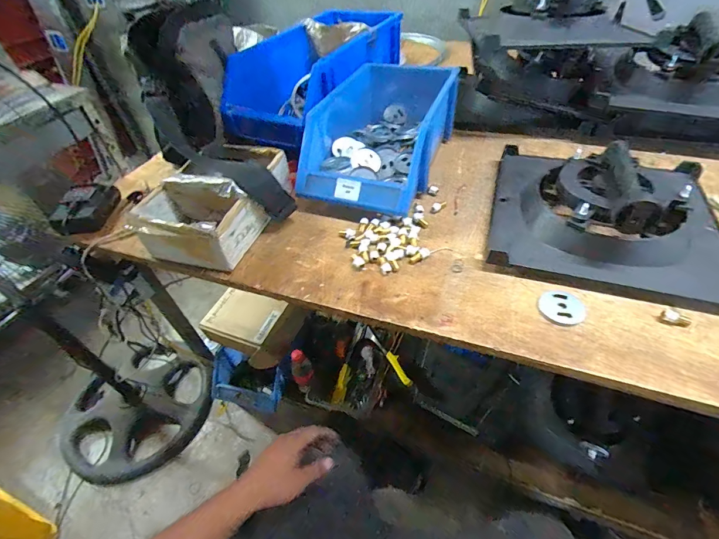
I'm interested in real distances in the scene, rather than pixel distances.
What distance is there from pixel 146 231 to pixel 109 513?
1.03m

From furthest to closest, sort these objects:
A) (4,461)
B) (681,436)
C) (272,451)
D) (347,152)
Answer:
(4,461) > (681,436) > (347,152) > (272,451)

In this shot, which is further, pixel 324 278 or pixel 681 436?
pixel 681 436

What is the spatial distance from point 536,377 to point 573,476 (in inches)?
8.90

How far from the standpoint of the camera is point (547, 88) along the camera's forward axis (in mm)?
687

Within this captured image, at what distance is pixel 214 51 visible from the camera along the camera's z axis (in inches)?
25.68

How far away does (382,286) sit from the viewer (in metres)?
0.47

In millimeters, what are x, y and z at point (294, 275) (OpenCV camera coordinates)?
(-91, 8, 493)

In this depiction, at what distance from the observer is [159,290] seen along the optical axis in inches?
30.70

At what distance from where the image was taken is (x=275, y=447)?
0.48m

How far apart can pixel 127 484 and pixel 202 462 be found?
0.21 metres

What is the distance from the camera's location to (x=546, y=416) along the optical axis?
827mm

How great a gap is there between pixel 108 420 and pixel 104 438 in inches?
2.28

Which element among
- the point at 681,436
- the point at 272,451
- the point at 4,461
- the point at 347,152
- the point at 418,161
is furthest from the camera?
the point at 4,461

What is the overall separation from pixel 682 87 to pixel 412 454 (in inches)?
37.29

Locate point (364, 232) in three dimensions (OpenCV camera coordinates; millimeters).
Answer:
(7, -56, 535)

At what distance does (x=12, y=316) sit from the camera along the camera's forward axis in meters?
1.24

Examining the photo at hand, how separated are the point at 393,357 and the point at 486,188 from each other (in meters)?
0.52

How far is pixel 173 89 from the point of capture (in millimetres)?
620

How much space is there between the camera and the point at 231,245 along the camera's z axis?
1.600 ft

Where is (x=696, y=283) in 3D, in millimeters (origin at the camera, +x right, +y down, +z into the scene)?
(399, 17, 418)

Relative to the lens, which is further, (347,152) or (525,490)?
(525,490)

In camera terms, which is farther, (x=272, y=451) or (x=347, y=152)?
(x=347, y=152)
